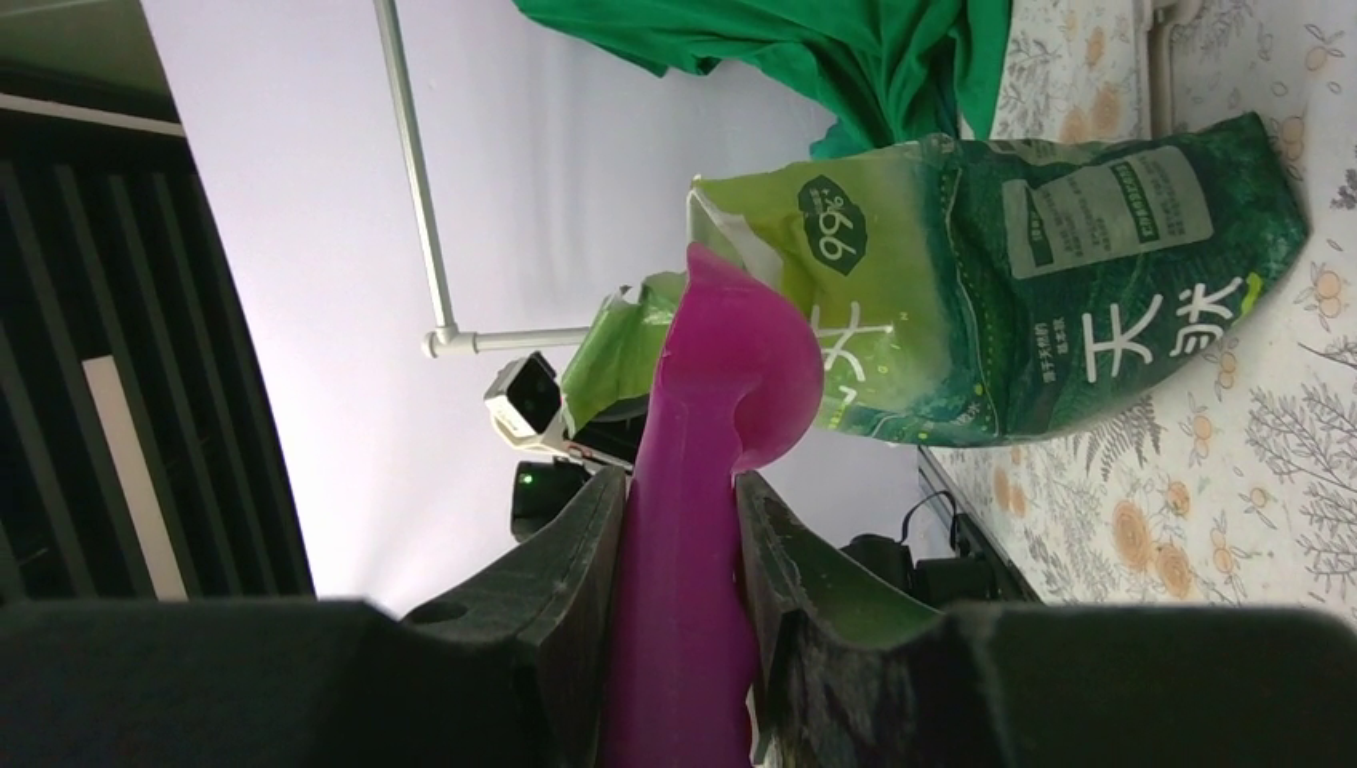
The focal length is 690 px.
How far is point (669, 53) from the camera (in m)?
0.78
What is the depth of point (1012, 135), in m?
0.51
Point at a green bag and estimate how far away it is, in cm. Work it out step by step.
Pixel: (1015, 276)
Edge pixels: (983, 143), (1037, 436)
Size in pixels = √((1037 - 983)² + (436 - 143)²) = 298 px
True size ≈ 12.7 cm
Distance from the camera = focal length · true size / size in pixels = 690 · 12.7 / 298 = 29.4 cm
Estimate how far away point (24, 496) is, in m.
1.67
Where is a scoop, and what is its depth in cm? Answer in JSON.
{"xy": [736, 388], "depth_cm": 15.6}
